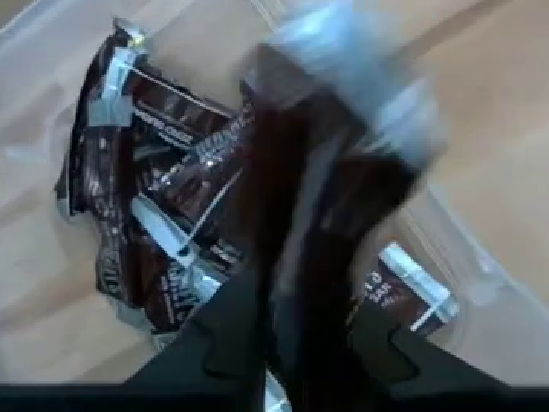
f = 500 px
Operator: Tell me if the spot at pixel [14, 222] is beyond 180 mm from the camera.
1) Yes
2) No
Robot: 1)
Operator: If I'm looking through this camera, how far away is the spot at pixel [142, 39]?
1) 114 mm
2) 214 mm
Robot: 2)
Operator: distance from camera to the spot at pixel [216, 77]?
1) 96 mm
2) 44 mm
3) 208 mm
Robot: 3)
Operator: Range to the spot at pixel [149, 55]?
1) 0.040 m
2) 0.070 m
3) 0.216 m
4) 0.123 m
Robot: 3)
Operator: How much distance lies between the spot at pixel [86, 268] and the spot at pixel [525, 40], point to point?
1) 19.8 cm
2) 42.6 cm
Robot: 1)
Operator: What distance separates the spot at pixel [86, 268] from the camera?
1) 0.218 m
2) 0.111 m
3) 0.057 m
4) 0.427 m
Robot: 1)
